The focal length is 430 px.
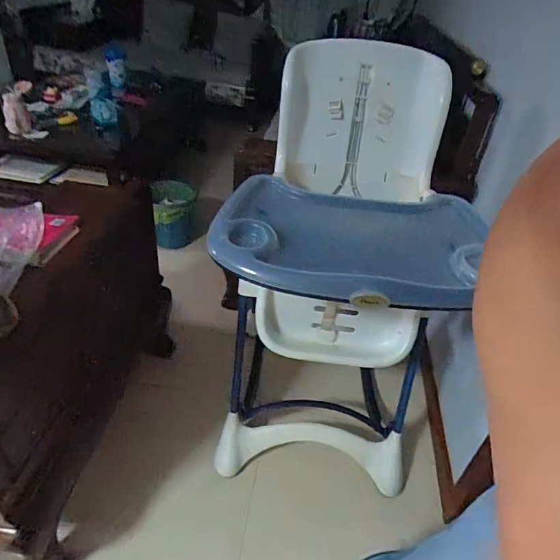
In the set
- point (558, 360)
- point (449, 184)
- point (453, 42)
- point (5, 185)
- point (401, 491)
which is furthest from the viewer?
point (5, 185)

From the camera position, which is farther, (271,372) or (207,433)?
(271,372)

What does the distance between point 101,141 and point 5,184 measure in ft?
1.69

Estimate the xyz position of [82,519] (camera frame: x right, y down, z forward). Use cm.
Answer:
(-50.7, 61.4, 111.5)

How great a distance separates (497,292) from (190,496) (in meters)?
1.27

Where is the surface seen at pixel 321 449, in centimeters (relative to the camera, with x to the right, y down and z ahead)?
(12.4, 50.5, 129.5)

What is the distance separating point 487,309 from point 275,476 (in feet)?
4.10

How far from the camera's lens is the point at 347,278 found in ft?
2.37

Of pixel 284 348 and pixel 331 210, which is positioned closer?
pixel 331 210

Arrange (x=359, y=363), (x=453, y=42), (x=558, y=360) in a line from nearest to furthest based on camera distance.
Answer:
(x=558, y=360)
(x=359, y=363)
(x=453, y=42)

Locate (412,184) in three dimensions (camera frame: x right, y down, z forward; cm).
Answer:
(39.3, -28.5, 129.1)

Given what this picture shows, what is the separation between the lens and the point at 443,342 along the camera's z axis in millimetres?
1270

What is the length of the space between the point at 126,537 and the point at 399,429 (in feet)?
2.64

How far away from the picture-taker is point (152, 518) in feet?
3.91

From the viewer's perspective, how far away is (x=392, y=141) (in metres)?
1.19

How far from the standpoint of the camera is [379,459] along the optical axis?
128.3 centimetres

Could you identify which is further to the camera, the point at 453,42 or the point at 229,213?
the point at 453,42

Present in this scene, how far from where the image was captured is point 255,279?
73.4 cm

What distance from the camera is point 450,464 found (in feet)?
4.18

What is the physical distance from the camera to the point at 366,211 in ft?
3.02

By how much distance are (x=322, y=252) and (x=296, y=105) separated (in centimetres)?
45.4

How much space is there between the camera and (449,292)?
28.51 inches

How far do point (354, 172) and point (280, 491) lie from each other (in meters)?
0.95
